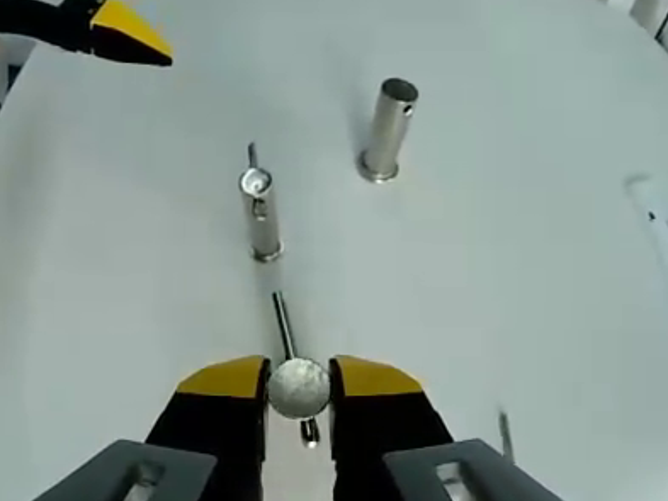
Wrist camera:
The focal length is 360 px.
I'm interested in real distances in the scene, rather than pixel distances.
spatial distance the point at [512, 253] to the point at [558, 114] - 17.1cm
spatial distance the metal pin at [301, 389] to the point at [322, 265] - 9.5cm
spatial distance the point at [463, 399] to the point at [345, 158] - 15.8cm
